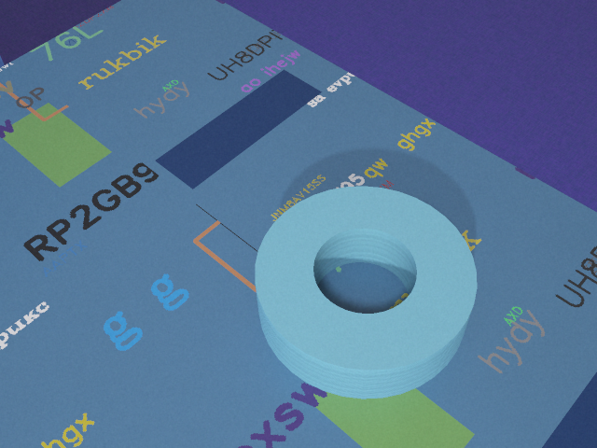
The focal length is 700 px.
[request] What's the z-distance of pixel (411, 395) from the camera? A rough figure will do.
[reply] ~21 centimetres.
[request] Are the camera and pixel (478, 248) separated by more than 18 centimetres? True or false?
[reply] True.
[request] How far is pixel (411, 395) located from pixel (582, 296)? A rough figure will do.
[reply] ~7 centimetres.
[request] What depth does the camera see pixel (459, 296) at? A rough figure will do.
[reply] ~21 centimetres.
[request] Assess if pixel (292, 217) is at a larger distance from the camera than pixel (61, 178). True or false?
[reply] False.
